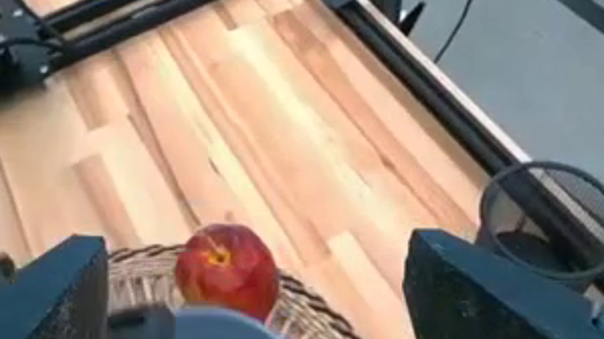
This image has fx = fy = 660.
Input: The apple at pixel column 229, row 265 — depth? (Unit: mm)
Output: 463 mm
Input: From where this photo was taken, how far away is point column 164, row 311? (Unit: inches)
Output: 13.4 in
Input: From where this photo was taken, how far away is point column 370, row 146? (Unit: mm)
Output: 625 mm
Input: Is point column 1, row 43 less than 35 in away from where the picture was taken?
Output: Yes
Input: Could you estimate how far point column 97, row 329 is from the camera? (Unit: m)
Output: 0.093 m
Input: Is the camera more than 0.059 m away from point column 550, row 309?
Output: Yes
